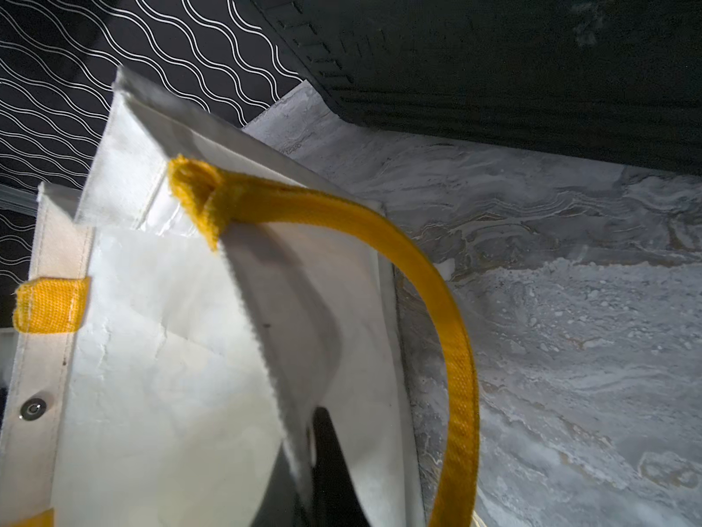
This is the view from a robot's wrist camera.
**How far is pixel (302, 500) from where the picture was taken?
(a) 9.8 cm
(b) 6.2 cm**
b

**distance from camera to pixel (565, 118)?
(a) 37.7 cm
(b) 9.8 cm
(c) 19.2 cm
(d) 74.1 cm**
c

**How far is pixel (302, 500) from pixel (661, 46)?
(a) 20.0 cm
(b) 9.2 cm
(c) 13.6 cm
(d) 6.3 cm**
a

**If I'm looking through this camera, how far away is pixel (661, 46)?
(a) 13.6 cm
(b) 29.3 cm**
a

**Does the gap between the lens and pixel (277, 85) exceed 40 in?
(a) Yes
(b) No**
b

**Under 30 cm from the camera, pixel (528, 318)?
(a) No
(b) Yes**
b

